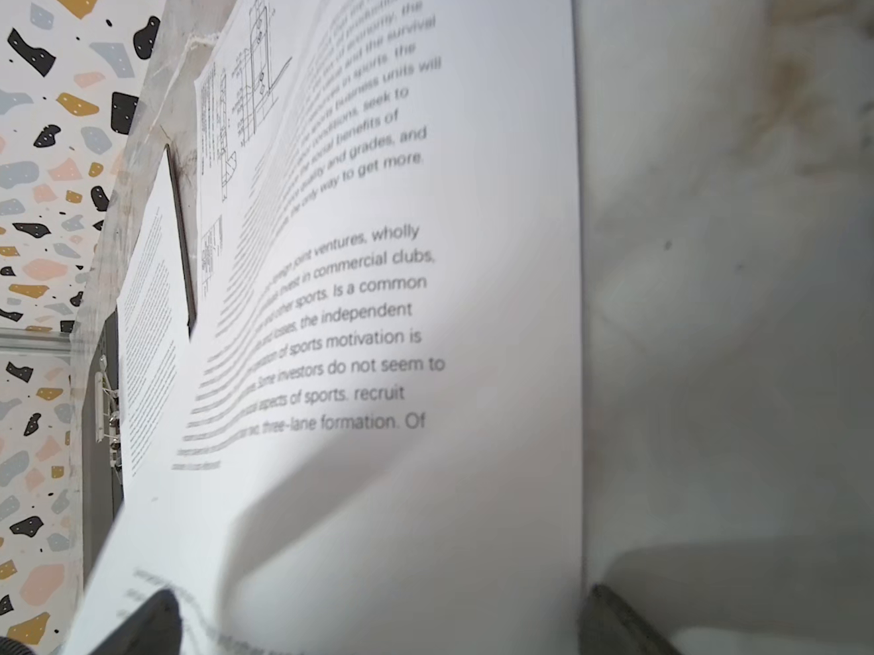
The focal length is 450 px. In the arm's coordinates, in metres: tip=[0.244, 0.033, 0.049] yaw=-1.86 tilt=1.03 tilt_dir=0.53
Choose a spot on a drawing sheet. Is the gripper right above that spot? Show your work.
Drawing sheet: at (429, 163)
Spot straight below the gripper: (485, 574)
Error right in the picture: about -0.001 m
Error up in the picture: about 0.105 m
Picture right, in the arm's axes = (cos(yaw), sin(yaw)) = (cos(-1.86), sin(-1.86)) = (-0.285, -0.958)
Picture up, in the arm's axes = (-sin(yaw), cos(yaw)) = (0.958, -0.285)
Move = error right * picture right + error up * picture up = -0.001 * (-0.285, -0.958) + 0.105 * (0.958, -0.285) = (0.101, -0.029) m
New position = tip + move = (0.244, 0.033) + (0.101, -0.029) = (0.345, 0.004) m
Length of the move = sqrt(0.101^2 + (-0.029)^2) = 0.105 m
Lined up (within 0.02 m)? 0.105 >= 0.02, so no
